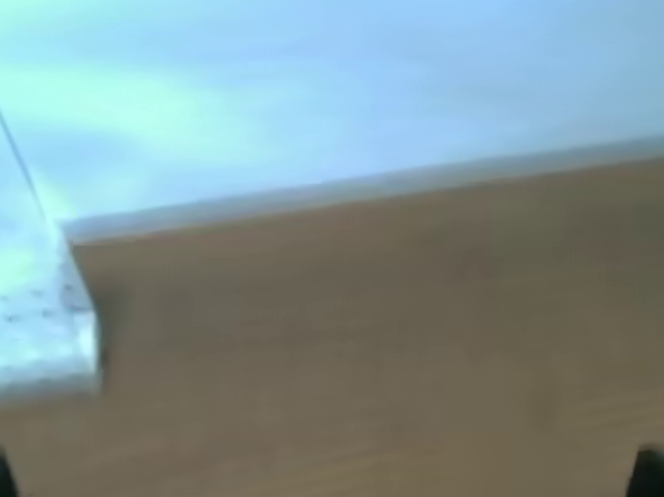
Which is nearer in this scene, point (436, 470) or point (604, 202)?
point (436, 470)

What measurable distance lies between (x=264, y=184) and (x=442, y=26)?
20.3 centimetres

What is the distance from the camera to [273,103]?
1.778 ft

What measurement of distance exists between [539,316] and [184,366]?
0.252 m

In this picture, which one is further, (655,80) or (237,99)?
(655,80)

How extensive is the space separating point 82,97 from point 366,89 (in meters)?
0.233

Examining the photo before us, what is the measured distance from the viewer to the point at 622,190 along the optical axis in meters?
0.568

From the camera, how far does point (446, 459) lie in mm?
359

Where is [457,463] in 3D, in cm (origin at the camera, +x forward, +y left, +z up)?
(35.6, -7.2, -12.3)

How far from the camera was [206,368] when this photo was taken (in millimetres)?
432

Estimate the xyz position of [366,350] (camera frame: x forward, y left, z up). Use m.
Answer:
(0.433, -0.024, -0.071)

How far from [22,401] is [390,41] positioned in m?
0.390

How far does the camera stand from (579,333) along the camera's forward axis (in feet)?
1.414

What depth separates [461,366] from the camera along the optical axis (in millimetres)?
416

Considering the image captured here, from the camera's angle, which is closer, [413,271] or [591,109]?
[413,271]

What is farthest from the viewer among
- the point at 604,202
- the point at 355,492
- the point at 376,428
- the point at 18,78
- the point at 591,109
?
the point at 591,109

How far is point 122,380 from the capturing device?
42.8cm

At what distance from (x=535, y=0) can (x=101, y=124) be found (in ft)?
1.209

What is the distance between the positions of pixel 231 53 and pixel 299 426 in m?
0.300

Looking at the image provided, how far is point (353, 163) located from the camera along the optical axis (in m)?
0.588

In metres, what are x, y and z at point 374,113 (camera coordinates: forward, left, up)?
(0.563, -0.037, 0.118)

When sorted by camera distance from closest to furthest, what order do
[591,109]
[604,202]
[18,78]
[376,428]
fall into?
[376,428], [18,78], [604,202], [591,109]

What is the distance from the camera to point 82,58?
49.5 centimetres
